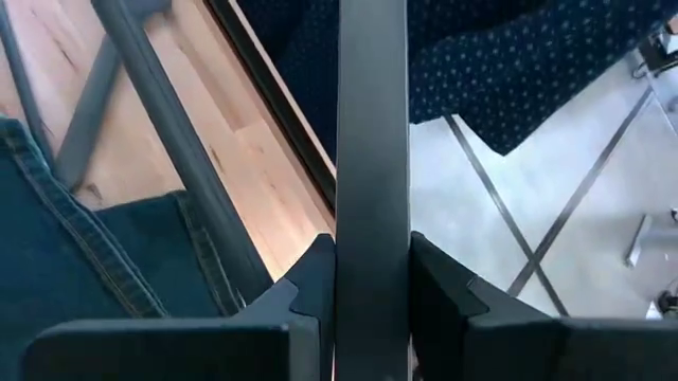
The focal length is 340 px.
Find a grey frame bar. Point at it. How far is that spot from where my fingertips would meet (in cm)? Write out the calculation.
Where the fingertips would meet: at (372, 248), depth ≈ 10.9 cm
Grey frame bar: at (373, 139), depth ≈ 9.6 cm
Ahead = object depth − fingertip depth = 9.6 − 10.9 = -1.3 cm
Right of the fingertips ≈ -0.1 cm
Down from the fingertips ≈ -3.3 cm
Straight-line distance = √(ahead² + right² + down²) = √((-1.3)² + (-0.1)² + (-3.3)²) = 3.5 cm
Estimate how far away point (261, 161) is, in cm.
39.9
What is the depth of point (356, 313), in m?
0.088
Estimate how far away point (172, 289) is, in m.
0.299
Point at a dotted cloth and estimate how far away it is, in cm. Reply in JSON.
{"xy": [506, 56], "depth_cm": 33.8}
